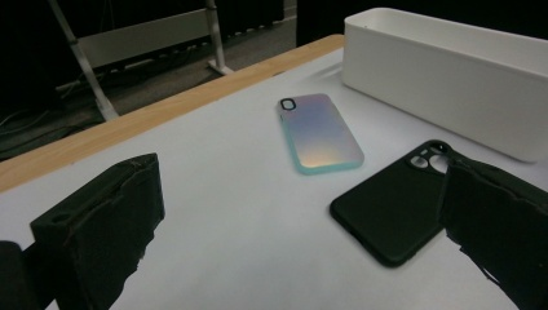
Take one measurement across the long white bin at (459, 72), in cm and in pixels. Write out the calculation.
True size ≈ 13.6 cm
Edges: (439, 125), (459, 23)
Apparent size = √((459 - 439)² + (125 - 23)²) = 104 px
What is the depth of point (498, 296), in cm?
20.2
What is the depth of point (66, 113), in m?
1.574
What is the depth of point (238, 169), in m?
0.306
